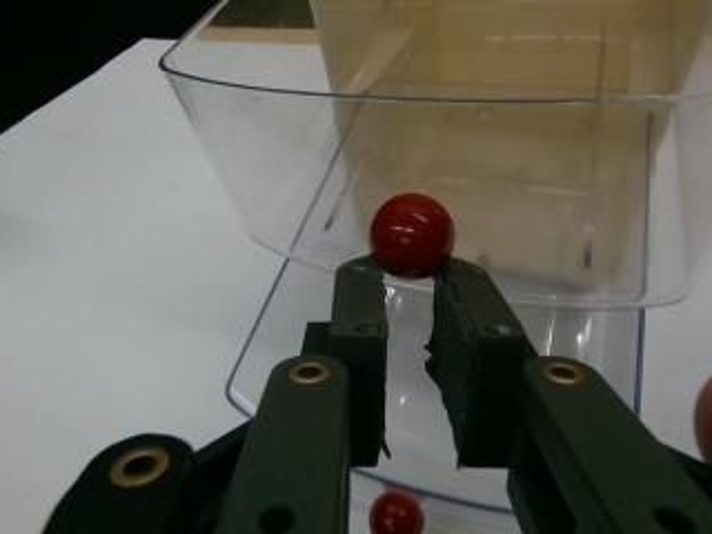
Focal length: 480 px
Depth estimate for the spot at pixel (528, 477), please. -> roughly 0.072 meters
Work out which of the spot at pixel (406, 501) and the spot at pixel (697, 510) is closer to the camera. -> the spot at pixel (697, 510)
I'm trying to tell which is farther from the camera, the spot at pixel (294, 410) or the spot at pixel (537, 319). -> the spot at pixel (537, 319)
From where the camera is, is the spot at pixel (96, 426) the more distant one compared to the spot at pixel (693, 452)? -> yes
